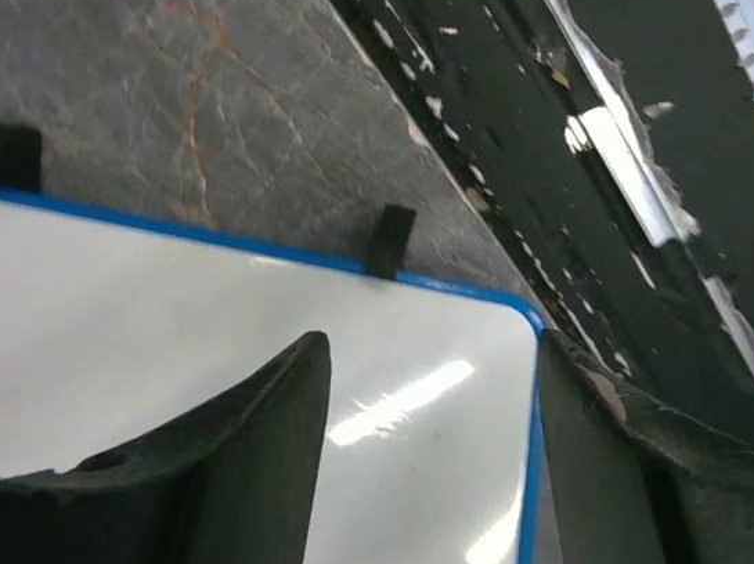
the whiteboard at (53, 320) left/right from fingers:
14 cm to the left
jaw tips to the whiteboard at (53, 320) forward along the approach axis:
5 cm
